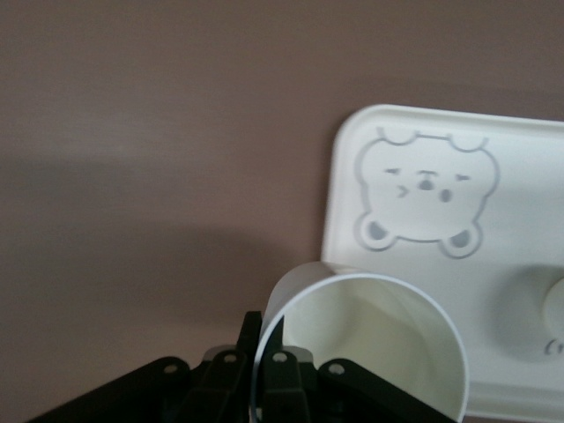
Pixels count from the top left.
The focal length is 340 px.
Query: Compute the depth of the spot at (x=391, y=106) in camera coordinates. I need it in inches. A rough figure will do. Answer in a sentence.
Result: The spot at (x=391, y=106) lies at roughly 9 inches from the camera.
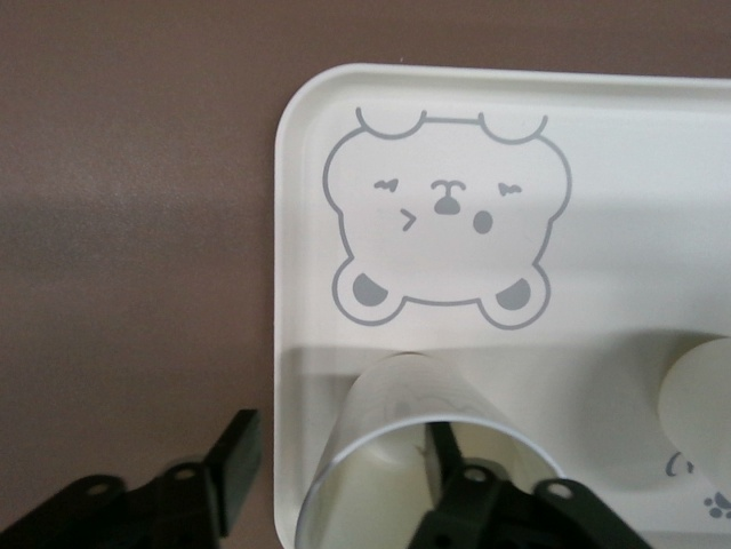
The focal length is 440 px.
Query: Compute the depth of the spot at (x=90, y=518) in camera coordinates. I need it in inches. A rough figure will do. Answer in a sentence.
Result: The spot at (x=90, y=518) lies at roughly 4 inches from the camera.
